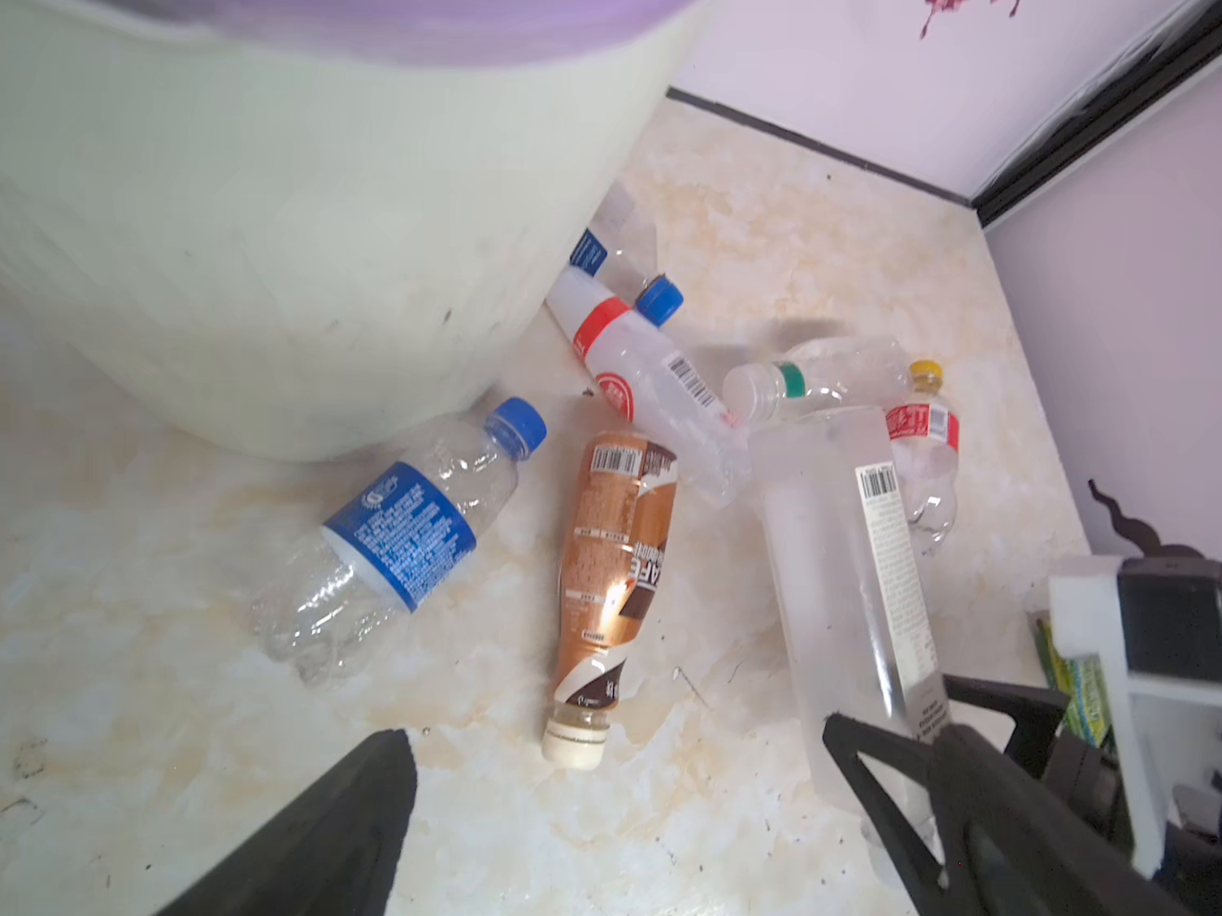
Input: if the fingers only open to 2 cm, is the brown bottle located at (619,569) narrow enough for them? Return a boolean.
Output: False
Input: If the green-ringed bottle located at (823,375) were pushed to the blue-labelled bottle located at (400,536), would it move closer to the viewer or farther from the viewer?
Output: Closer.
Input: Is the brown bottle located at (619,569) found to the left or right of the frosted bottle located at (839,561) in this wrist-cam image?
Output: Left.
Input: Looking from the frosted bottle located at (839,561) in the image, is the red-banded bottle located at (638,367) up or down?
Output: Up.
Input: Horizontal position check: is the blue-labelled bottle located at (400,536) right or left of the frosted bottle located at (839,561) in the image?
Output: Left.
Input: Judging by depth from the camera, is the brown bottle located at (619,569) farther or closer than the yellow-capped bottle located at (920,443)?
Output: Closer.
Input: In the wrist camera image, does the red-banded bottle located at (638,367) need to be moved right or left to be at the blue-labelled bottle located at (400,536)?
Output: Left.
